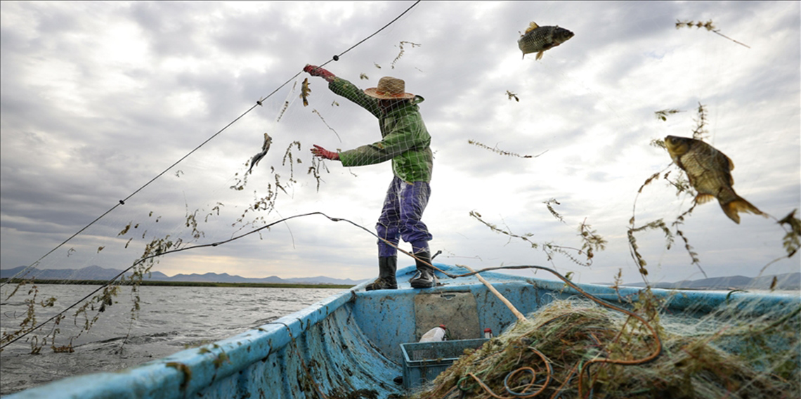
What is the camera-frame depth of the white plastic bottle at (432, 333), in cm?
369.5
